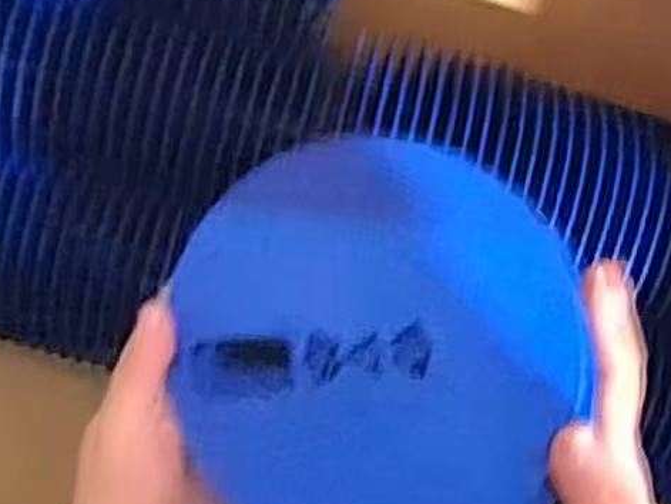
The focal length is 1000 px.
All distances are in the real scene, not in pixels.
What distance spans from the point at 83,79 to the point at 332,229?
0.30m

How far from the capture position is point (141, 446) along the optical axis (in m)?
0.41

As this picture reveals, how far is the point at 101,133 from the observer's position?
0.66 metres

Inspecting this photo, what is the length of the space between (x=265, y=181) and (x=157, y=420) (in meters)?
0.11

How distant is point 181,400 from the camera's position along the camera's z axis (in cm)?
42.3

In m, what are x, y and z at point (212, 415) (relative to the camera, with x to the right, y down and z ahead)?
(-0.052, 0.069, 0.421)

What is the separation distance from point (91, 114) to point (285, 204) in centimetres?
28.4

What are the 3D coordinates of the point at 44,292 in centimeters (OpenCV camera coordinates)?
(-19.7, 2.9, 69.3)

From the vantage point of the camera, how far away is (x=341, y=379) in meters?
0.41

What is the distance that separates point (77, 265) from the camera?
0.69 metres

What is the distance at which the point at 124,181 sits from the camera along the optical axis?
2.209 ft

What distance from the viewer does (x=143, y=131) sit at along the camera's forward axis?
0.66 m

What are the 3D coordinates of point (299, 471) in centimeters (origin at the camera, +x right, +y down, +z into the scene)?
(-1.5, 9.3, 41.6)

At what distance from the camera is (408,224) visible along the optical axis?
411 millimetres

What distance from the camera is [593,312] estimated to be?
41.6 cm
